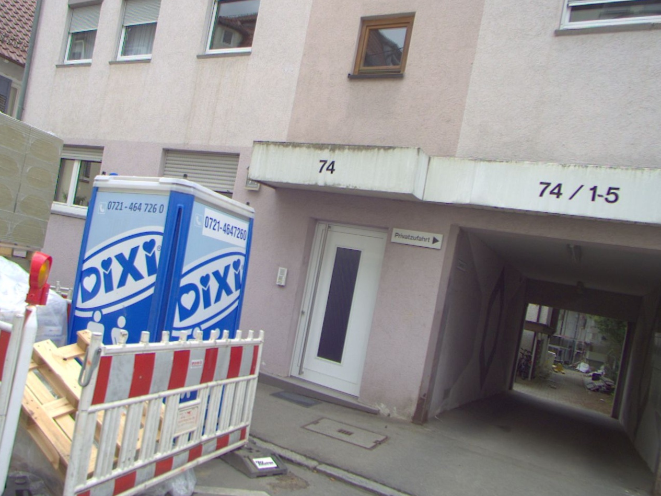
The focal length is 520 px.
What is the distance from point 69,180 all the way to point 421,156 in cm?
750

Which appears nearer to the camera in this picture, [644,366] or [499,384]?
[644,366]

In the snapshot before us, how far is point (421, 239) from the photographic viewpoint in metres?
6.44

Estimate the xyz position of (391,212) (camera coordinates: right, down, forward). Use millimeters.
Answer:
(757, -422, 6624)

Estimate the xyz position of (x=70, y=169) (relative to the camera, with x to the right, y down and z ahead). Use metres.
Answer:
(-5.24, -1.53, 9.98)

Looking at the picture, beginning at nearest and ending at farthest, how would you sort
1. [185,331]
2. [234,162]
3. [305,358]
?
[185,331]
[305,358]
[234,162]

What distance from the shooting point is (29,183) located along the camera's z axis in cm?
517

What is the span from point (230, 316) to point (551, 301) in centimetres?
1134

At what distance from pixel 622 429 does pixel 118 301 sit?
11.0 meters

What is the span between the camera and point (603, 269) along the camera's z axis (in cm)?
904

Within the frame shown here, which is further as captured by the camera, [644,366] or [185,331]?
[644,366]

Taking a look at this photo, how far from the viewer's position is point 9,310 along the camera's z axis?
384 centimetres

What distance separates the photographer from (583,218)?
18.7ft

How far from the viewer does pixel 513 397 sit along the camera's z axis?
12607 mm

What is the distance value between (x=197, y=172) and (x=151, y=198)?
4.04 meters

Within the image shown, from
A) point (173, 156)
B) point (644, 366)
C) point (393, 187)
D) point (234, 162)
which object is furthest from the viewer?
point (644, 366)

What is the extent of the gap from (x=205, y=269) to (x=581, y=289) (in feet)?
38.9

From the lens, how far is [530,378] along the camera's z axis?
20.9 metres

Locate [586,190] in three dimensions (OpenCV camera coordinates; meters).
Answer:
(2.54, -0.55, 5.49)

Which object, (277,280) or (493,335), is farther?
(493,335)

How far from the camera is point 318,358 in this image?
23.0ft

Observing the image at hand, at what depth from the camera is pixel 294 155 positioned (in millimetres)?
6531

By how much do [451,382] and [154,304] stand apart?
4.88 metres
